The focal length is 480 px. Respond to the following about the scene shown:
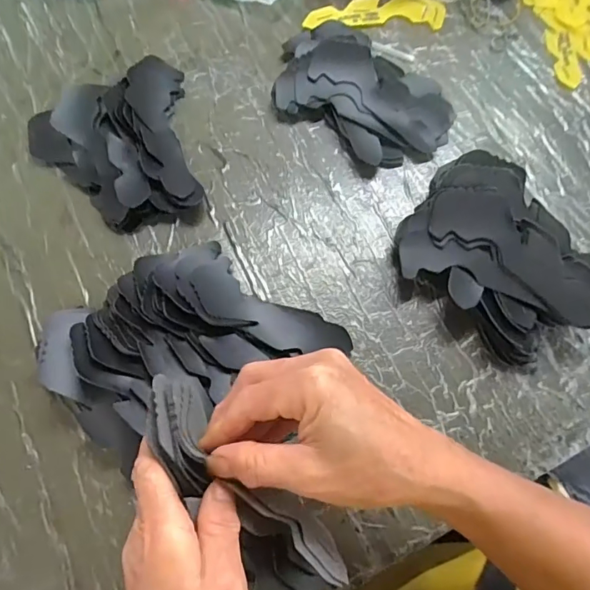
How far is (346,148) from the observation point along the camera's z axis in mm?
460

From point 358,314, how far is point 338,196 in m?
0.114

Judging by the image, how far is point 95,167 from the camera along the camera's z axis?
43.4 centimetres

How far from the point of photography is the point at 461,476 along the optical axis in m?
0.244

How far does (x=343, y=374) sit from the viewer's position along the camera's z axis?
9.74 inches

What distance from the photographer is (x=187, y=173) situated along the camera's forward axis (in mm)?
438

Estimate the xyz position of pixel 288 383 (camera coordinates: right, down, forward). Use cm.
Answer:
(-0.3, 4.4, 24.1)

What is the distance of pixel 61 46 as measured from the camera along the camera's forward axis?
1.627 ft

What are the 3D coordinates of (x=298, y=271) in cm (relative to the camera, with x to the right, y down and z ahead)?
(0.3, -2.1, 42.3)

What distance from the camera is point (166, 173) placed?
43.0 centimetres

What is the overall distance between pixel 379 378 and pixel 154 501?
0.679 ft

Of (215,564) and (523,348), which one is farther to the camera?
(523,348)

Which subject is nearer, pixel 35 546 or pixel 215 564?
pixel 215 564

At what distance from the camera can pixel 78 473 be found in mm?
364

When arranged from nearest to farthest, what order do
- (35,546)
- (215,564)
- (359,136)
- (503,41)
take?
(215,564)
(35,546)
(359,136)
(503,41)

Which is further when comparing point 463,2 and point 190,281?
point 463,2

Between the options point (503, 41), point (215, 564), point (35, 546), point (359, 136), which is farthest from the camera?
point (503, 41)

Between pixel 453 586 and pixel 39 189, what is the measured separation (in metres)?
0.478

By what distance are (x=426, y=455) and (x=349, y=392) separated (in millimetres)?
50

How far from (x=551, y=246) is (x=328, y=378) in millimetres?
236

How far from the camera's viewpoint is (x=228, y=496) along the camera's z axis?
26.2cm

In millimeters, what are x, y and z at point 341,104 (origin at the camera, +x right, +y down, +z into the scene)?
(44, -179, 456)

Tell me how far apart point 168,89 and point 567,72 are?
1.293ft
